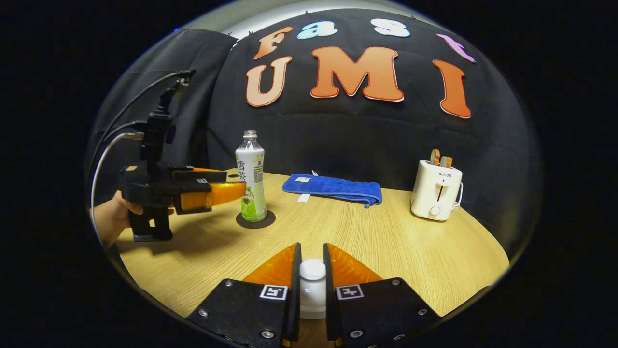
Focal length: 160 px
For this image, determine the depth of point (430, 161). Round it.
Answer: 35 centimetres
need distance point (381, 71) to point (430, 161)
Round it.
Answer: 38 centimetres
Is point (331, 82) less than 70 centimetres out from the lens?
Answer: Yes
